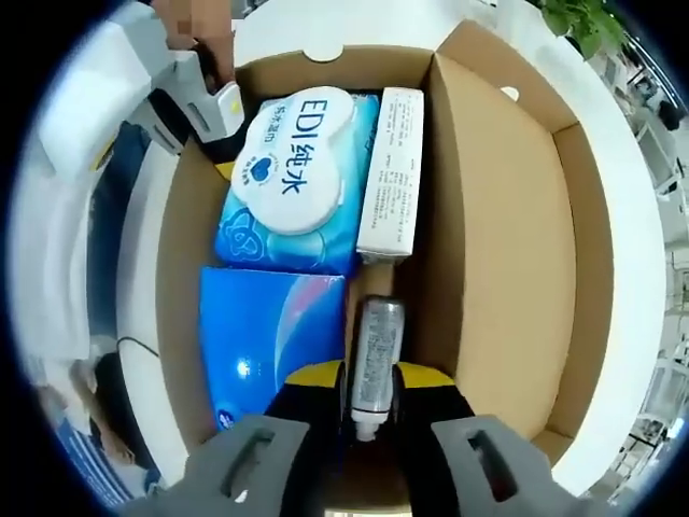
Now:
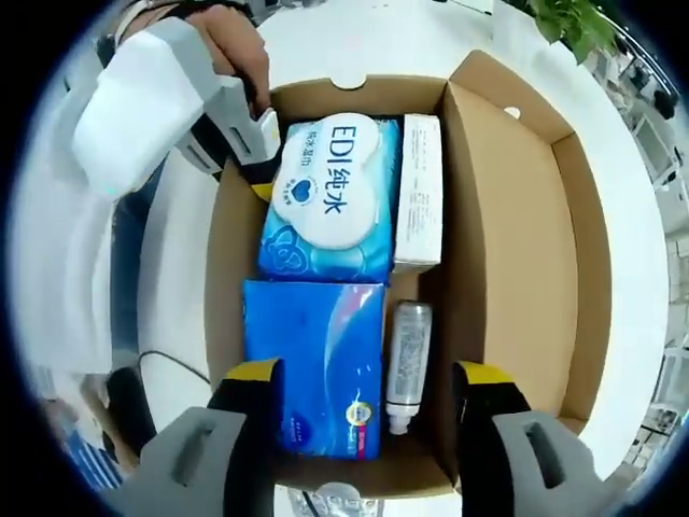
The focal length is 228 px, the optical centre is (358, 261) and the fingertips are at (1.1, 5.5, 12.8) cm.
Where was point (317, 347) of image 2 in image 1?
[267, 344]
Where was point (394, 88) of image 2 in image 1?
[374, 60]
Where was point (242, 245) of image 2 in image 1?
[203, 229]
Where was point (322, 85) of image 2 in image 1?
[295, 58]
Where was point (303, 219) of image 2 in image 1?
[259, 199]
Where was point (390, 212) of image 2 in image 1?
[359, 194]
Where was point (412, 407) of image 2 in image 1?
[381, 415]
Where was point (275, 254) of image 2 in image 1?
[231, 239]
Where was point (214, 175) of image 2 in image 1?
[179, 155]
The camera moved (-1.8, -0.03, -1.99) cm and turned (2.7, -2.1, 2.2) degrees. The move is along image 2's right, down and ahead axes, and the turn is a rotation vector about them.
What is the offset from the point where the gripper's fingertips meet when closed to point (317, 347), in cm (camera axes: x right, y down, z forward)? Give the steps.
In image 1: (267, 344)
Lens distortion: too large to triangulate
Depth by eye: about 13.1 cm
Right of the camera: about -2.5 cm
Down from the camera: about 5.3 cm
From the fingertips = (right, down, depth) - fingertips = (-2.5, 5.3, 13.1) - (1.1, 5.5, 12.8) = (-3.6, -0.2, 0.3) cm
Between the fingers? maybe
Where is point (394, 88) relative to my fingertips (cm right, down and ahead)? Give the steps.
In image 1: (374, 60)
Lens distortion: too large to triangulate
Depth by eye: about 13.4 cm
Right of the camera: about 2.7 cm
Down from the camera: about -13.0 cm
From the fingertips = (right, down, depth) - fingertips = (2.7, -13.0, 13.4) - (1.1, 5.5, 12.8) = (1.6, -18.5, 0.6) cm
Between the fingers? no
